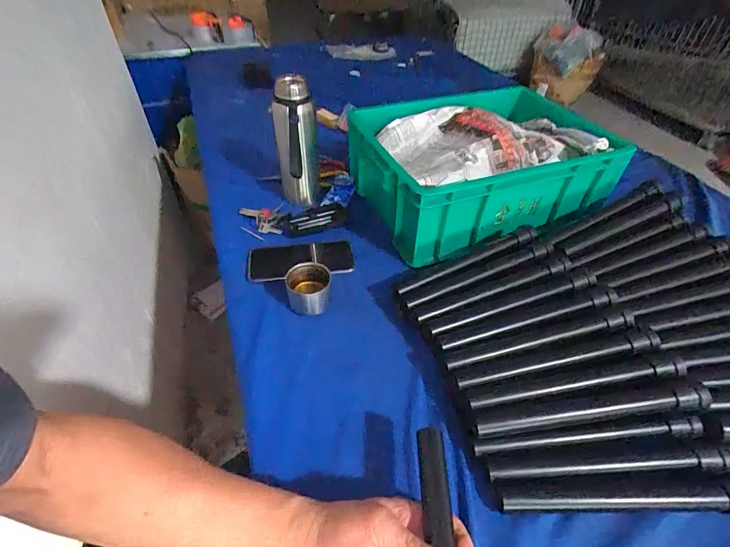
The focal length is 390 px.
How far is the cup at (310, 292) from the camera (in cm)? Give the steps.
Edge pixels: (307, 262), (307, 315)
Physical size ≈ 7.5 cm
Size in the image = 315 - 262 = 53 px
Distance from the camera = focal length × physical size / size in the image = 390 × 7.5 / 53 = 55.2 cm
